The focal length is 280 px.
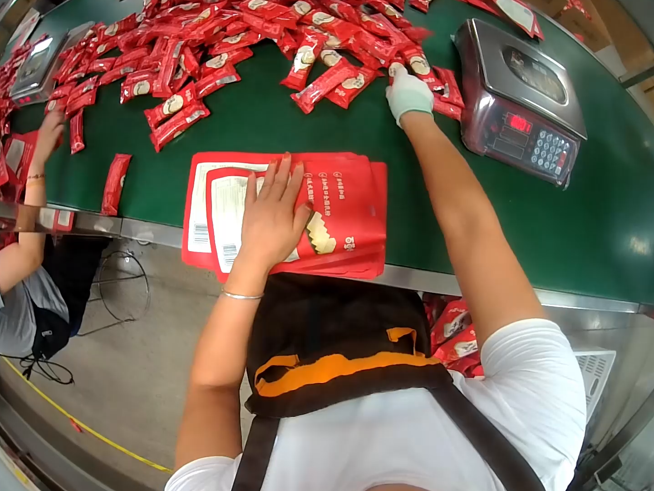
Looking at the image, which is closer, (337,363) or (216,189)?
(337,363)

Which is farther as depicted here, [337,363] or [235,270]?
[235,270]

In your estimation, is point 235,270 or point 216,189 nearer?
point 235,270

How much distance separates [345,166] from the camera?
0.455 meters

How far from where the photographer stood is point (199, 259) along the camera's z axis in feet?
1.509

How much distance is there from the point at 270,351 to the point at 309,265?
0.662 feet

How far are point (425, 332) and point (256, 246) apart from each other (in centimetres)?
39.5

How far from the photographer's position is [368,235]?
1.347 feet

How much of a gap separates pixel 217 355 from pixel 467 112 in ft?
2.015

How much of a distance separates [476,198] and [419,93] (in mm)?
237

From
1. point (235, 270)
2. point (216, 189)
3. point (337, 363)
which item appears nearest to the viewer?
point (337, 363)

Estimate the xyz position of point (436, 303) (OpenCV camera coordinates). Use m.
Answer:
(0.283, 0.150, 0.669)

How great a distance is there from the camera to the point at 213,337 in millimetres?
352

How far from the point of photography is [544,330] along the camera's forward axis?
0.180 meters

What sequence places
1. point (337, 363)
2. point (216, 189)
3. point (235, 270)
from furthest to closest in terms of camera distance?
1. point (216, 189)
2. point (235, 270)
3. point (337, 363)

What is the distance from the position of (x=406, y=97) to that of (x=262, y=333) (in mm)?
527

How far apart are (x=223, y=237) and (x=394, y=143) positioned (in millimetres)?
359

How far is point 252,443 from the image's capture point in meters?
0.210

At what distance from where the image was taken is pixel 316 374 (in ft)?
0.942

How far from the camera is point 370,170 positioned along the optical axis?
18.21 inches

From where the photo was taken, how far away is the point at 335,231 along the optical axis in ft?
1.361

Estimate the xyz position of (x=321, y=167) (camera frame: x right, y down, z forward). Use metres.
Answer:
(-0.009, -0.128, 0.451)

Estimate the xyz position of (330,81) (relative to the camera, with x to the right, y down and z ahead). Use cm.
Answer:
(0.8, -30.9, 46.1)
